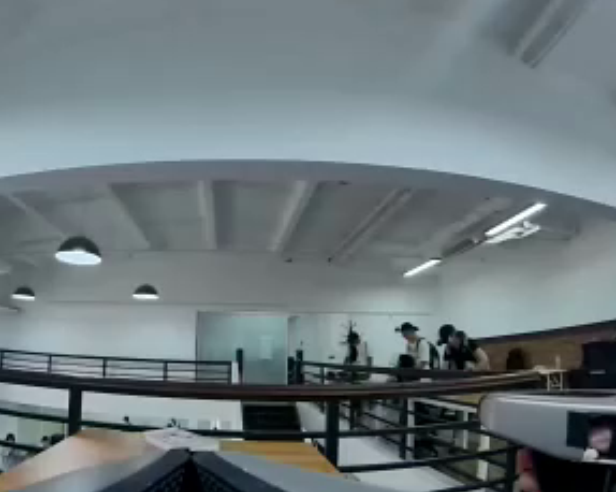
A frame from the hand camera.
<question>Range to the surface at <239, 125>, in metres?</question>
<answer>The camera is 1.815 m from the surface at <239, 125>.</answer>
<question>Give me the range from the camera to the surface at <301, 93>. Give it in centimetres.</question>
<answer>The camera is 199.0 cm from the surface at <301, 93>.</answer>
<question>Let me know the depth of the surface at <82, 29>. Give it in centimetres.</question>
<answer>Its depth is about 185.9 cm.</answer>
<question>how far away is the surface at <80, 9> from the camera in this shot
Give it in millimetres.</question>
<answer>1921 mm.</answer>
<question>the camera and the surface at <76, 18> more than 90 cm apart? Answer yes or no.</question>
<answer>Yes</answer>
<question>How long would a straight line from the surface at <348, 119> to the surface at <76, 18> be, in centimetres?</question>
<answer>222.1 cm</answer>
